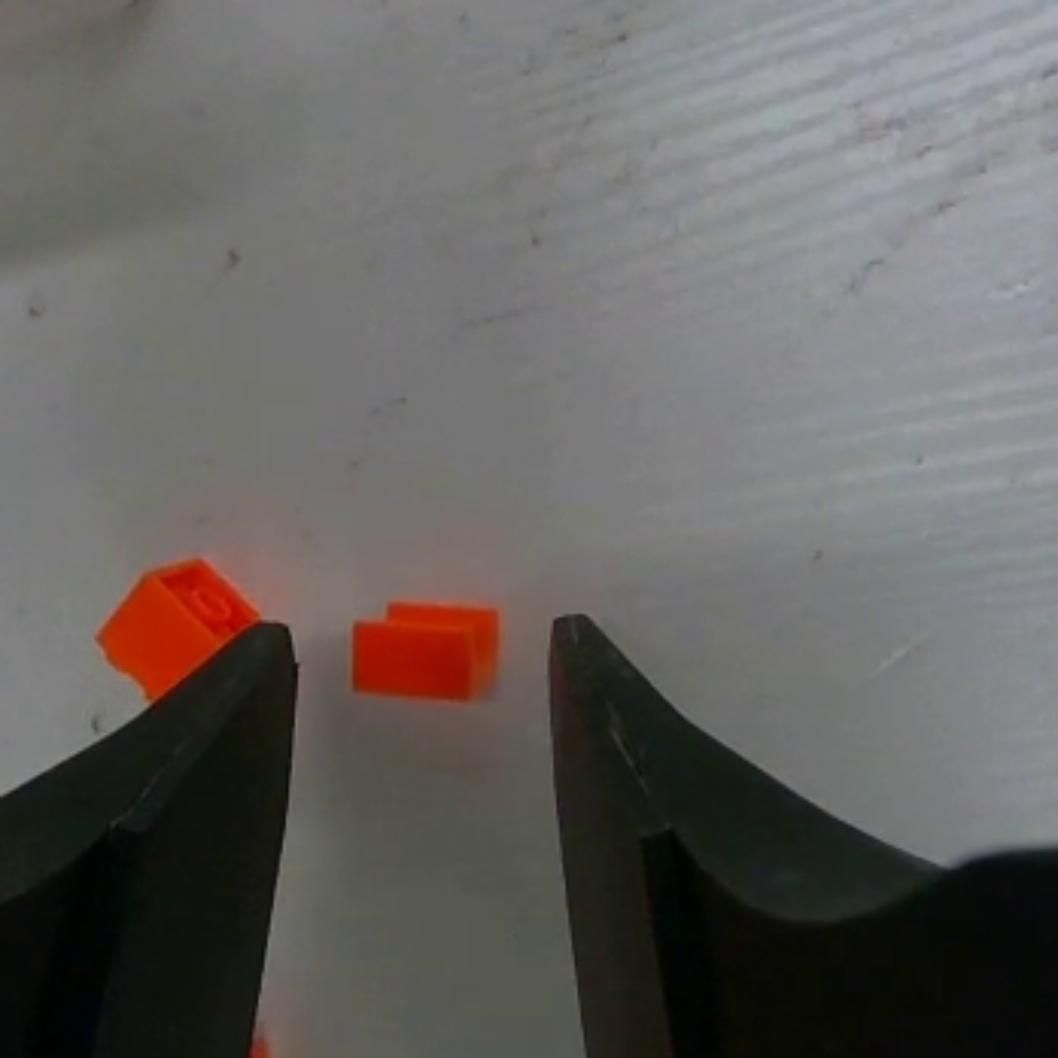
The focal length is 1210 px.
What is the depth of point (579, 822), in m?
0.107
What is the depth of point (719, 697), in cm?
15.9
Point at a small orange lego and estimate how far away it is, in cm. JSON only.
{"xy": [183, 615], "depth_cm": 16.2}
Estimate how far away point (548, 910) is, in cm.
16.7
